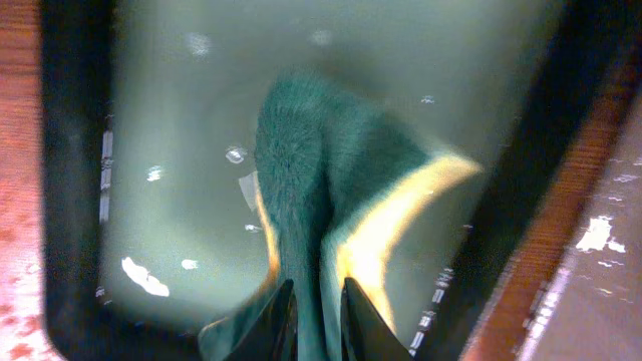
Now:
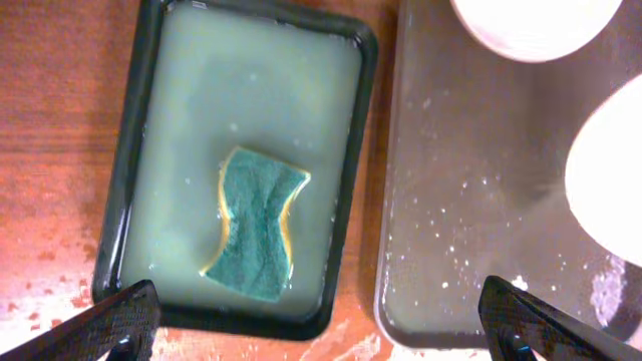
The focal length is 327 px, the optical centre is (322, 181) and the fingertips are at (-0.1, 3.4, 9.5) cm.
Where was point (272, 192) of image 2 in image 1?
[345, 182]
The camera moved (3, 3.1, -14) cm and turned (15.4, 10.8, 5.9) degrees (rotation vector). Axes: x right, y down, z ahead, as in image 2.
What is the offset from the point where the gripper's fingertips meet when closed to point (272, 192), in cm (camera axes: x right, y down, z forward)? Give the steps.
In image 1: (345, 182)
Lens distortion: small
Without the rotation = (345, 182) rotated by (-15.4, -10.8, -5.9) degrees = (287, 273)
Parallax in y = 273 - 192 = 81 px
Pixels from centre = 273 - 181 = 92 px
Depth = (focal length * move down - pixels from centre * move ahead) / parallax = (327 * 3.1 - 92 * (-14)) / 81 = (1013.7 - (-1288)) / 81 = 2301.7 / 81 = 28.4 cm
Right of the camera = (x - centre x) * depth / focal length = (272 - 322) * 28.4 / 327 = -4.3 cm
Down from the camera = (y - centre y) * depth / focal length = (192 - 181) * 28.4 / 327 = 1.0 cm
Offset = (right, down, depth) - fingertips = (-4.3, 1.0, 28.4) - (-0.1, 3.4, 9.5) = (-4.2, -2.4, 18.9) cm
Between the fingers? no
